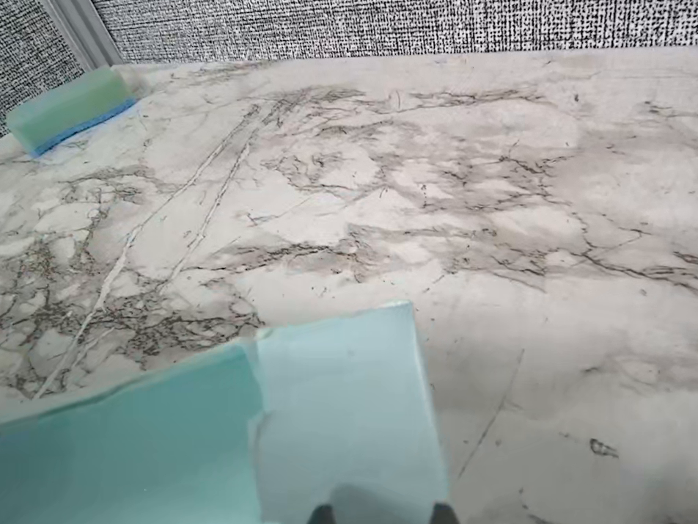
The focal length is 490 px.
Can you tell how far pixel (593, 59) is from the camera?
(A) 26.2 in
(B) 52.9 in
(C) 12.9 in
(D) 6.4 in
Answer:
C
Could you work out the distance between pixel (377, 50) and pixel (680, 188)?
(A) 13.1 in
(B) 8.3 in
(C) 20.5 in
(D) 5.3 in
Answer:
A
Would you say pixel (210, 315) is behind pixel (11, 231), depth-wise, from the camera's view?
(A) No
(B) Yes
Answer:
A
